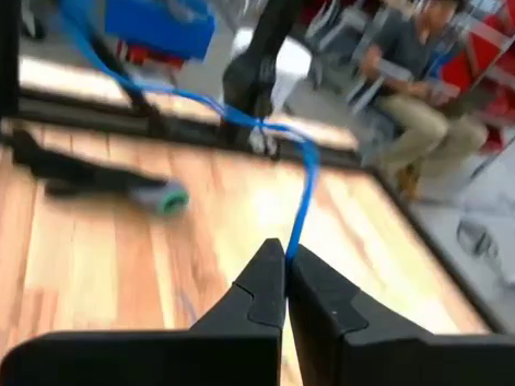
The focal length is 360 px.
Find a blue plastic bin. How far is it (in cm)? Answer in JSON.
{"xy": [139, 20], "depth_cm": 172.2}
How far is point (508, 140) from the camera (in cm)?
336.6
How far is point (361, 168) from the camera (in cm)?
80.6
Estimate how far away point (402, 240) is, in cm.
68.3
